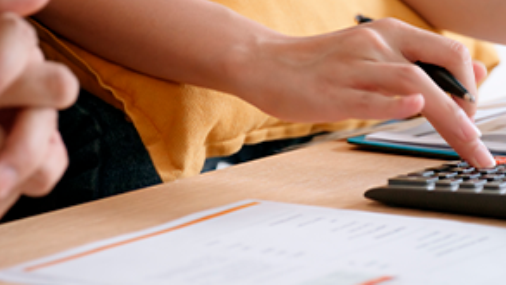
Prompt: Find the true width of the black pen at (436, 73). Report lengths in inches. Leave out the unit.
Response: 0.4

